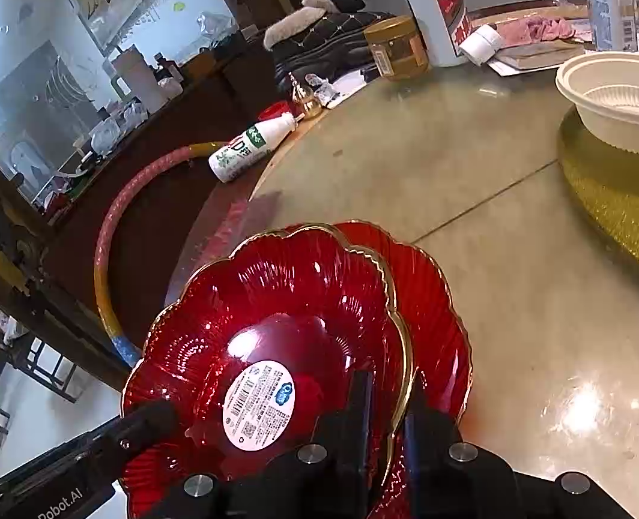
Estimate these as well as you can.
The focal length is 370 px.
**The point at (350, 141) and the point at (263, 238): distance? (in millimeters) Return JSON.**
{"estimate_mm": 300}

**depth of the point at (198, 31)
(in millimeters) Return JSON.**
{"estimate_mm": 1227}

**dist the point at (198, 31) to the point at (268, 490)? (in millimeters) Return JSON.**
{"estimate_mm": 1590}

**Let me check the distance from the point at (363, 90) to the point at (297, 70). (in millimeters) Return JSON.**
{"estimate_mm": 131}

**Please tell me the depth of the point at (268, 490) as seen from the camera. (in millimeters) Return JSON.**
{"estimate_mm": 65}

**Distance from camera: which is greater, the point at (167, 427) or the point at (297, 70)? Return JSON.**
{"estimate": "point at (297, 70)"}

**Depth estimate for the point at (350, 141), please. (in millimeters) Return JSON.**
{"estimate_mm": 444}

